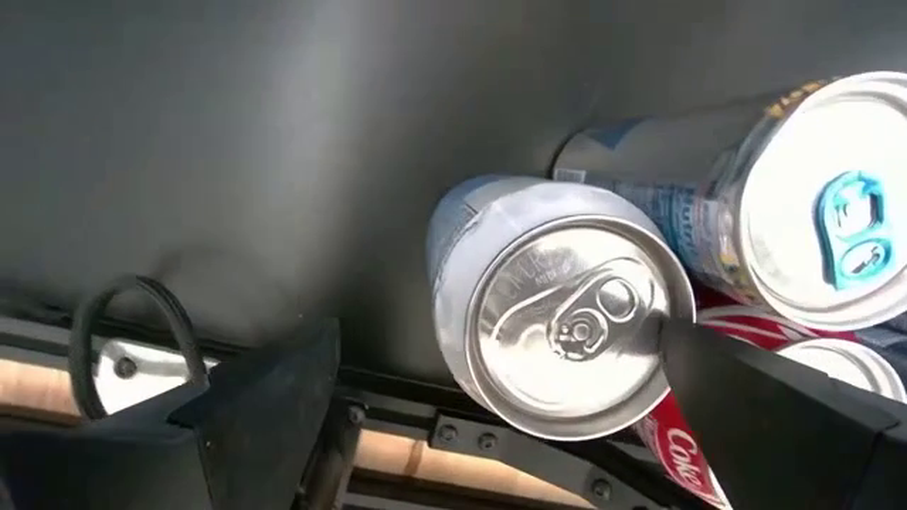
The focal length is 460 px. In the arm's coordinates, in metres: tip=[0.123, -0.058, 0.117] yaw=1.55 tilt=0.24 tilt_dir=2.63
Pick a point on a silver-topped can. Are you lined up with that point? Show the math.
Silver-topped can: pixel (560, 333)
Going straight down, the gripper lands at: (500, 339)
Gap right in the image ≈ 0.012 m
Gap up in the image ≈ 0.002 m
Image right, in the arm's axes = (cos(yaw), sin(yaw)) = (cos(1.55), sin(1.55)) = (0.021, 1.000)
Image up, in the arm's axes = (-sin(yaw), cos(yaw)) = (-1.000, 0.021)
Move = gap right · image right + gap up · image up = 0.012 · (0.021, 1.000) + 0.002 · (-1.000, 0.021) = (-0.002, 0.012) m
Target = tip + move = (0.123, -0.058) + (-0.002, 0.012) = (0.121, -0.046) m
Distance to move = √((-0.002)² + 0.012²) = 0.012 m
Lined up (within 0.02 m)? 0.012 < 0.02, so yes
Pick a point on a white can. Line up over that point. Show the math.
White can: pixel (836, 225)
Going straight down, the gripper lands at: (500, 339)
Gap right in the image ≈ 0.064 m
Gap up in the image ≈ 0.027 m
Image right, in the arm's axes = (cos(yaw), sin(yaw)) = (cos(1.55), sin(1.55)) = (0.021, 1.000)
Image up, in the arm's axes = (-sin(yaw), cos(yaw)) = (-1.000, 0.021)
Move = gap right · image right + gap up · image up = 0.064 · (0.021, 1.000) + 0.027 · (-1.000, 0.021) = (-0.026, 0.065) m
Target = tip + move = (0.123, -0.058) + (-0.026, 0.065) = (0.097, 0.007) m
Distance to move = √((-0.026)² + 0.065²) = 0.070 m
Lined up before moving (within 0.02 m)? 0.070 ≥ 0.02, so no
